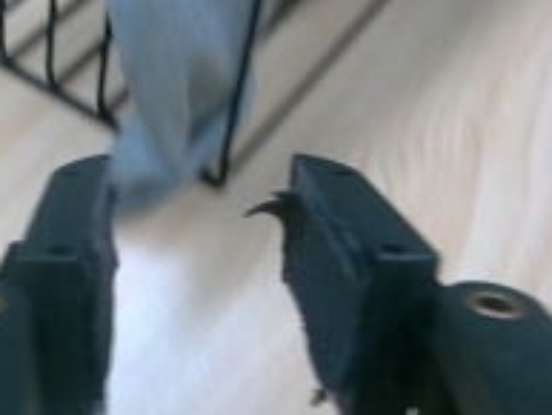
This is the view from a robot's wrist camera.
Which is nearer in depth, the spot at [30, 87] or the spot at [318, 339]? The nearer one is the spot at [318, 339].
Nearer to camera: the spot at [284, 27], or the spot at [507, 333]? Closer: the spot at [507, 333]
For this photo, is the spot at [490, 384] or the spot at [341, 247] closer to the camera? The spot at [490, 384] is nearer the lens.
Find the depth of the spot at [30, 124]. Around 10.1in.
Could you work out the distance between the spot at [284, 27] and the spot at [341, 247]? I'd say 8.6in.
